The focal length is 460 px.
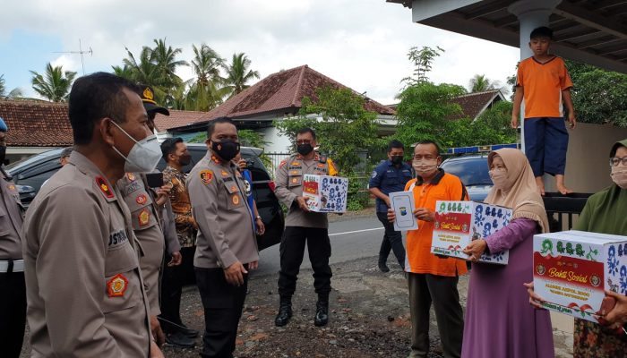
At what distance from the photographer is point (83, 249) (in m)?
1.40

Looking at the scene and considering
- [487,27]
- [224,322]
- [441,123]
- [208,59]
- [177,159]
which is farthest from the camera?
[208,59]

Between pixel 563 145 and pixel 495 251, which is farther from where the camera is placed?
pixel 563 145

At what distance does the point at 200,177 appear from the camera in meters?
3.27

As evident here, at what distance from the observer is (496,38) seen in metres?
7.03

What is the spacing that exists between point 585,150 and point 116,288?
741cm

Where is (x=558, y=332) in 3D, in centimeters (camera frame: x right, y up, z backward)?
(237, -148, -446)

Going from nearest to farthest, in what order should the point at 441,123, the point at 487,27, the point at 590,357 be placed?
the point at 590,357 → the point at 487,27 → the point at 441,123

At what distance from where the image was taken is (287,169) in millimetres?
5031

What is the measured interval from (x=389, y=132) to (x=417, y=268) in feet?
59.6

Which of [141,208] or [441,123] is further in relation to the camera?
[441,123]

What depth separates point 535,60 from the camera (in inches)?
202

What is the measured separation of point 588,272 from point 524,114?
3544 millimetres

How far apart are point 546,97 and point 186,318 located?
15.1ft

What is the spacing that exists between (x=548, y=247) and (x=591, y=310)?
0.34 m

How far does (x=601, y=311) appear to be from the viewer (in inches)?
83.1

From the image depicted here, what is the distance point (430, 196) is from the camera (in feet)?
12.4

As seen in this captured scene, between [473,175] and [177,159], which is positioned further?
[473,175]

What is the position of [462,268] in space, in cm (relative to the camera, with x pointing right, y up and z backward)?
(117, -70, -363)

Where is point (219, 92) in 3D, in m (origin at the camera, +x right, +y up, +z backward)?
(-7.04, 6.50, -34.69)

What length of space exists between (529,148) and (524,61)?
0.99 metres

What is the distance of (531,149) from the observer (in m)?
5.18

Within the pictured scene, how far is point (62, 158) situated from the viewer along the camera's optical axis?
450 centimetres
